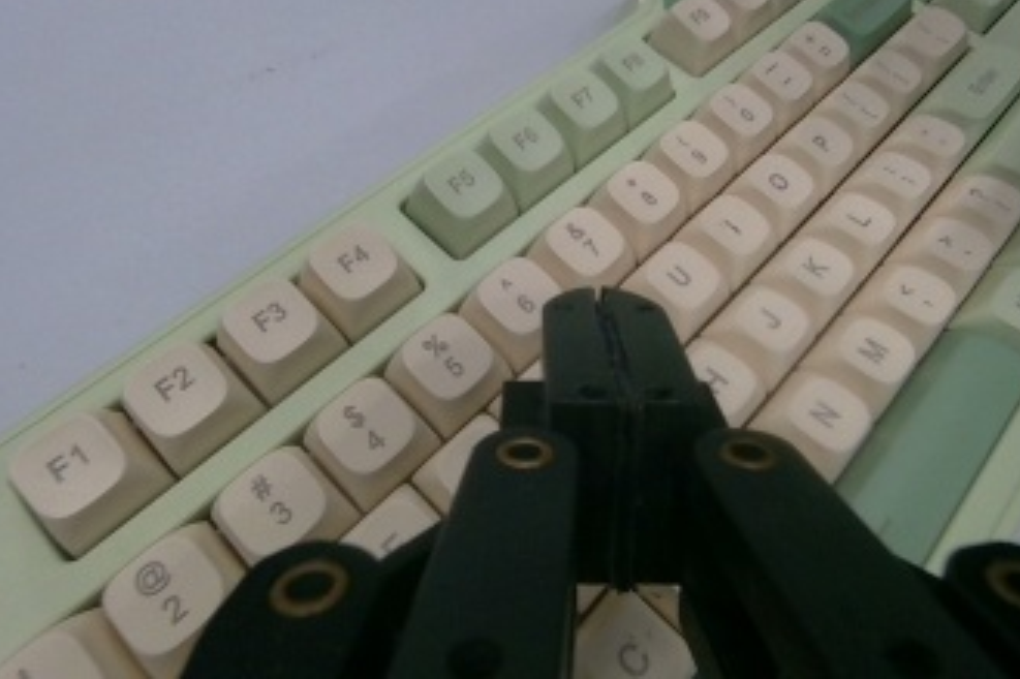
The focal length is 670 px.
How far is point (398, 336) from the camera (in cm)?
12.6
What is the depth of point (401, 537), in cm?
10.4
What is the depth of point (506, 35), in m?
0.221
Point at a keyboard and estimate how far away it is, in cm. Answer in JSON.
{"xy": [798, 159], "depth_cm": 15.5}
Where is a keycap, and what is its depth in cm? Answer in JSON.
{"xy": [85, 472], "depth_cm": 10.2}
